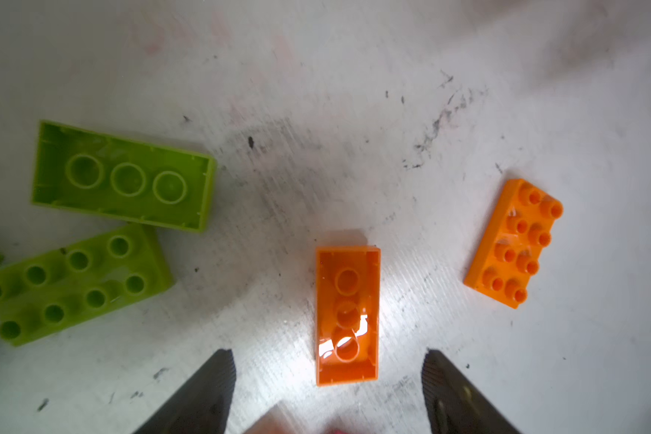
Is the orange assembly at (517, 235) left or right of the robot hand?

right

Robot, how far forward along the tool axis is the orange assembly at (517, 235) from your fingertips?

5.6 cm

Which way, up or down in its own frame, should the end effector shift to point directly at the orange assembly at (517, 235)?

up

